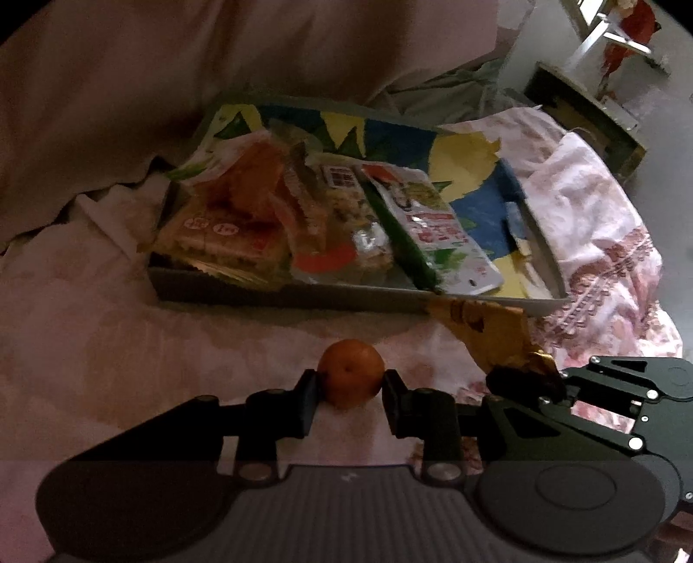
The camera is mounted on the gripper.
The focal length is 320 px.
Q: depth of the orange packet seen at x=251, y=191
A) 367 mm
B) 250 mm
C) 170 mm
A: C) 170 mm
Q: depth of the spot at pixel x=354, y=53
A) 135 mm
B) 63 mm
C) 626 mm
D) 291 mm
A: D) 291 mm
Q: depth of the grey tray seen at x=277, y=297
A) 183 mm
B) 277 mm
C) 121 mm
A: A) 183 mm
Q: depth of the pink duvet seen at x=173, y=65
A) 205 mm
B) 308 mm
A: A) 205 mm
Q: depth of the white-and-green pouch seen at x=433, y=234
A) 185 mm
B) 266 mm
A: B) 266 mm
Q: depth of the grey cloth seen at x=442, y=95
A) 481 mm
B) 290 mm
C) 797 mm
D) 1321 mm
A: A) 481 mm
